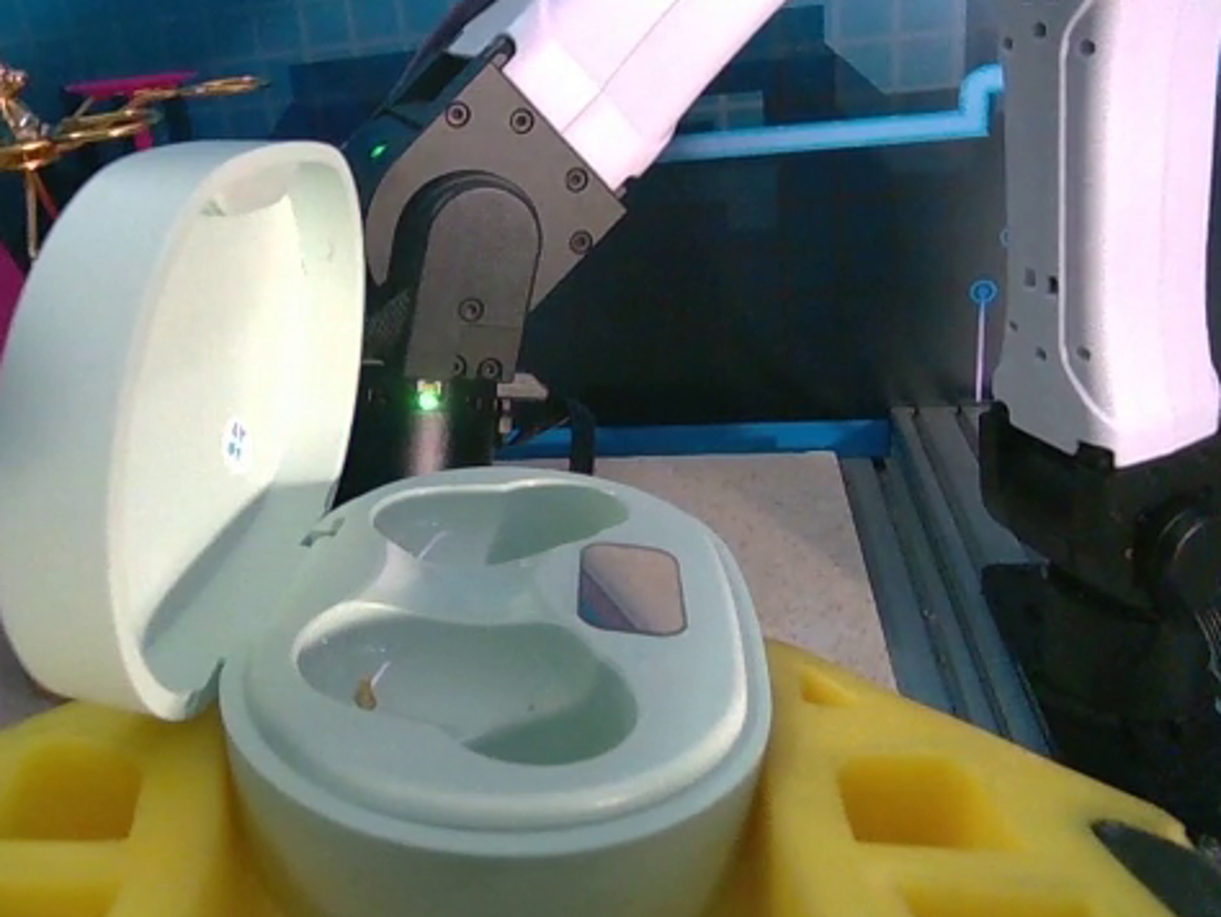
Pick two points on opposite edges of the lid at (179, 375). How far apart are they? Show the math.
Actual span ≈ 4.0 cm
Endpoints: (110, 701), (230, 142)
Span in the image = √((230 − 110)² + (701 − 142)²) = 572 px
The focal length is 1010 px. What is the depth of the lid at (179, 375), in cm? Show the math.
Depth = focal length × actual span ÷ span in the image = 1010 × 4.0 ÷ 572 = 7.1 cm
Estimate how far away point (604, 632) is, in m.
0.07
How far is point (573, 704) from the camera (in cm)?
7.1
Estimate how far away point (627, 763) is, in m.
0.06
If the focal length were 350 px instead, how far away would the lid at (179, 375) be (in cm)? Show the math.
Depth = focal length × actual span ÷ span in the image = 350 × 4.0 ÷ 572 = 2.4 cm
